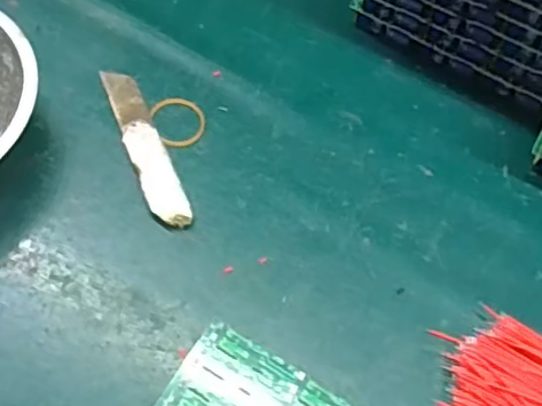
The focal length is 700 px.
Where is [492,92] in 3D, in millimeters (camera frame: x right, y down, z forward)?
(124, -63, 412)

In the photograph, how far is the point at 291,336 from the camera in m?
0.323

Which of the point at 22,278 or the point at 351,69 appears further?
the point at 351,69

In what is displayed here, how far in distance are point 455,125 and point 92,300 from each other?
8.62 inches

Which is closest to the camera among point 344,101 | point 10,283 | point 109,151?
point 10,283

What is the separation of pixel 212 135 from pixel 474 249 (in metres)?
0.144

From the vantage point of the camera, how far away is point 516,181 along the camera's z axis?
385 mm

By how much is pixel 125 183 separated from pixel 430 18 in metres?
0.191

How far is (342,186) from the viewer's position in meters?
0.367

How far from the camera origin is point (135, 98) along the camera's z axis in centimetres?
37.4

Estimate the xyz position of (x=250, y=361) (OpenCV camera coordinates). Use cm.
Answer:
(-0.9, 6.8, 30.3)

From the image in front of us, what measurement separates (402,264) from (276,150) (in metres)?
0.086

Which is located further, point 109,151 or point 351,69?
point 351,69

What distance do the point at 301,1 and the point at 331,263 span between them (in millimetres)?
172

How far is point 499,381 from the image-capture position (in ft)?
1.051

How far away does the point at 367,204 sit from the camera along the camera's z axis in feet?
1.197

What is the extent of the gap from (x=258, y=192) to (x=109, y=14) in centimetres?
14.4

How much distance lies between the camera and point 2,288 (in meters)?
0.314

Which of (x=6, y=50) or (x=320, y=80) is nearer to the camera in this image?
(x=6, y=50)

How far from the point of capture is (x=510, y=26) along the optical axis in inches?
14.88

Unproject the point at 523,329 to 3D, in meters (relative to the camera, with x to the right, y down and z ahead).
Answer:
(0.114, 0.058, 0.336)

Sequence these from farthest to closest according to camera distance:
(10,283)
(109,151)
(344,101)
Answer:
1. (344,101)
2. (109,151)
3. (10,283)

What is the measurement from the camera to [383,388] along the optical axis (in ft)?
1.043
